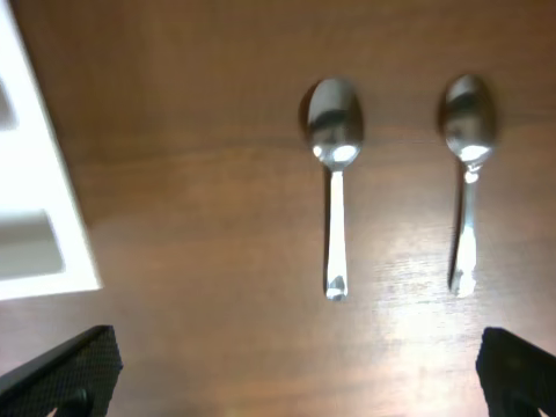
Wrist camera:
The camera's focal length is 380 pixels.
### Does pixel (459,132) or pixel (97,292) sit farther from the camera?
pixel (97,292)

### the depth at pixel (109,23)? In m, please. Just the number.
0.257

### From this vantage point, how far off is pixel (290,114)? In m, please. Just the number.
0.276

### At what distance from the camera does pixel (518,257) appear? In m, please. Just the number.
0.317

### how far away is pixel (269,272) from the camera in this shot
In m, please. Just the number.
0.325

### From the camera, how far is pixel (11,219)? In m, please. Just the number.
0.310

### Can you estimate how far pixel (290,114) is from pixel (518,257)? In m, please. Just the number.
0.234

